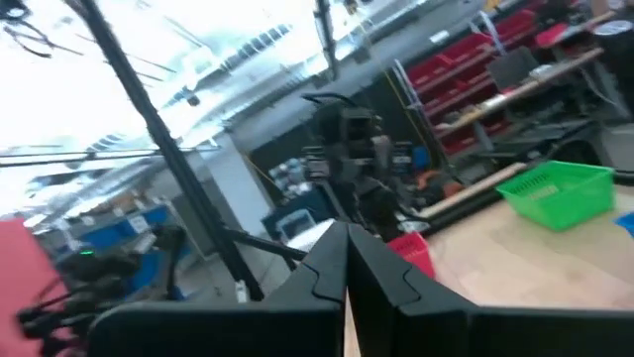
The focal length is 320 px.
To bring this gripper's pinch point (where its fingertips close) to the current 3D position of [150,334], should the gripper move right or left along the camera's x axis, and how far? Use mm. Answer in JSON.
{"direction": "left", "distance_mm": 29}

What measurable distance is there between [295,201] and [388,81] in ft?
6.75

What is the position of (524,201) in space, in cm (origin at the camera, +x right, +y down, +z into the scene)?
(33.5, 3.6, 52.0)

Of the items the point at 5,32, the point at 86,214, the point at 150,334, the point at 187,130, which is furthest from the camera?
the point at 187,130

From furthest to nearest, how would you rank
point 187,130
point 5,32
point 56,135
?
point 187,130 → point 56,135 → point 5,32

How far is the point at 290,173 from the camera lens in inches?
122.80

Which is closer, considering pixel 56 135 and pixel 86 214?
pixel 56 135

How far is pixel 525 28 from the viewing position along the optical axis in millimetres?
3614

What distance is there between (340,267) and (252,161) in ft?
14.39

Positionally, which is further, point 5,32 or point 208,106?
point 208,106

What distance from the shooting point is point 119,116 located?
363.6 centimetres

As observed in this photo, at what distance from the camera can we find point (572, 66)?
3.15m

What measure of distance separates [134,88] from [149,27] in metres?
2.85

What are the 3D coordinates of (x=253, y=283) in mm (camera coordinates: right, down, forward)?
(-158, 247, 765)

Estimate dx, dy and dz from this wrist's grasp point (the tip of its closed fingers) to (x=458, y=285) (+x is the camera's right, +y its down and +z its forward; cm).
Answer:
(20.3, 14.3, 38.2)

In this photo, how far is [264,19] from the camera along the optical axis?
351.9 cm

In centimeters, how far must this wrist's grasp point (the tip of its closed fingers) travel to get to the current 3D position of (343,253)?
2.9

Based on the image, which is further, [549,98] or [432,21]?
[432,21]

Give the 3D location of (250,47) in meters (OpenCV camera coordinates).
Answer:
(-0.818, -1.569, 3.786)

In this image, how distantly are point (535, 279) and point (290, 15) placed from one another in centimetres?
386.5

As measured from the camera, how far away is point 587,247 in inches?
16.51

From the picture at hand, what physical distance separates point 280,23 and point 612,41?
3.12 meters

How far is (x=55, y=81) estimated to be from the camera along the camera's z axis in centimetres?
287.3

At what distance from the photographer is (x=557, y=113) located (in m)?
3.47

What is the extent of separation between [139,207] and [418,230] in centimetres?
386.9

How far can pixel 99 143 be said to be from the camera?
3.78 meters

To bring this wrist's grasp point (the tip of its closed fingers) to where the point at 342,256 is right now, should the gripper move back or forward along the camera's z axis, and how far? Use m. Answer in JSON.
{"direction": "back", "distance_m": 0.030}
